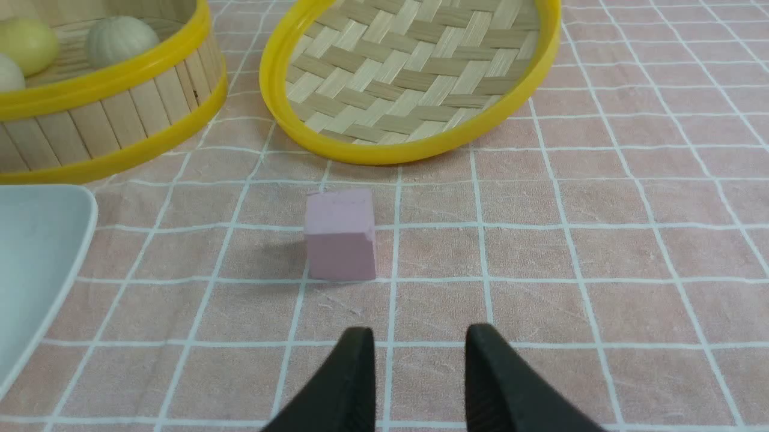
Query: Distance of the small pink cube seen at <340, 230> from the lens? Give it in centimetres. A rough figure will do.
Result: 27 centimetres.
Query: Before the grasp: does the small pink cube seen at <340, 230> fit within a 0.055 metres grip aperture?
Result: Yes.
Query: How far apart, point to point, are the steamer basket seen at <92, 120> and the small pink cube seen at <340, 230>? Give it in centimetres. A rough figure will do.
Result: 20 centimetres.
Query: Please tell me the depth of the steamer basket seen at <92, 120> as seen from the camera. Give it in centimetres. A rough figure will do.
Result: 35 centimetres.
